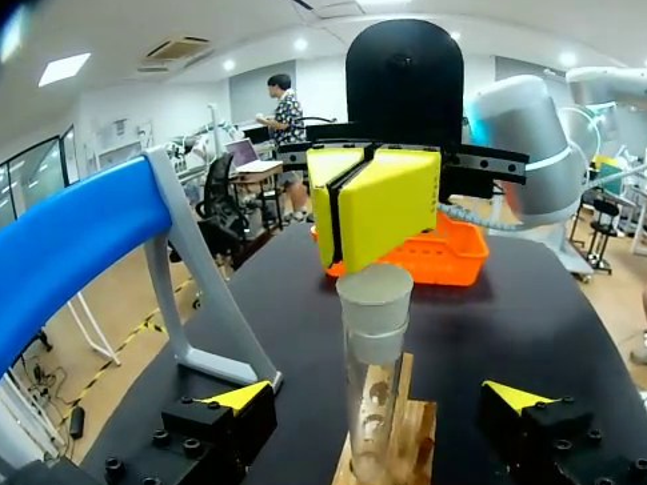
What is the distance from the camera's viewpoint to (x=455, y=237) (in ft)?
1.720

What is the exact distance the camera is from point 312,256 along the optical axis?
0.585 m

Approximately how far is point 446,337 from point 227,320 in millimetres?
271

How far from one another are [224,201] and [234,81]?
524.3cm

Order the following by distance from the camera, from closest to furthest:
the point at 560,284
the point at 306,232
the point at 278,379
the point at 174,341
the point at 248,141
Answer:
the point at 278,379
the point at 174,341
the point at 560,284
the point at 306,232
the point at 248,141

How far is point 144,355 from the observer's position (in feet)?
4.683

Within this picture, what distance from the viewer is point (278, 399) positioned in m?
0.279

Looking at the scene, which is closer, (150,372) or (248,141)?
(150,372)

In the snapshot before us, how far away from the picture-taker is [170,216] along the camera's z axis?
0.721 ft

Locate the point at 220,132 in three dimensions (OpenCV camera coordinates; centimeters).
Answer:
(-130.5, -137.6, 317.0)

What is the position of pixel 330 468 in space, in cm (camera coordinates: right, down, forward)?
(-0.4, 20.1, 19.6)

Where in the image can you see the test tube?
(372, 349)

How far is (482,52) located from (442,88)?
17.594 feet

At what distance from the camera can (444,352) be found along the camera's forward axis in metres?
0.308

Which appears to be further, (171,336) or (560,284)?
(560,284)

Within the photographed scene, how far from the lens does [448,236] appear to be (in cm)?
52.9

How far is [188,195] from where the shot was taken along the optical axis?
190.44 inches

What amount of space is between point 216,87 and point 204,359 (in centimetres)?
652.9
